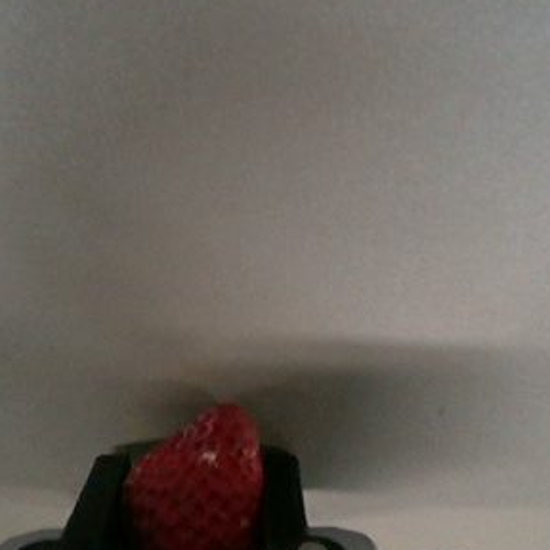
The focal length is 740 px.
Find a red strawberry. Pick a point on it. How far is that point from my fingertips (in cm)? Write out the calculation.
Where the fingertips would meet: at (196, 495), depth ≈ 16.4 cm
Red strawberry: at (195, 501), depth ≈ 13.2 cm
Forward = object depth − fingertip depth = 13.2 − 16.4 = -3.2 cm
Right of the fingertips ≈ 0.2 cm
Down from the fingertips ≈ -1.1 cm
Total distance = √(forward² + right² + down²) = √((-3.2)² + 0.2² + (-1.1)²) = 3.4 cm
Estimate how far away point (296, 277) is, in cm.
13.4
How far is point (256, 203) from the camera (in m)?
0.127
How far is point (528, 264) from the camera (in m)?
0.130
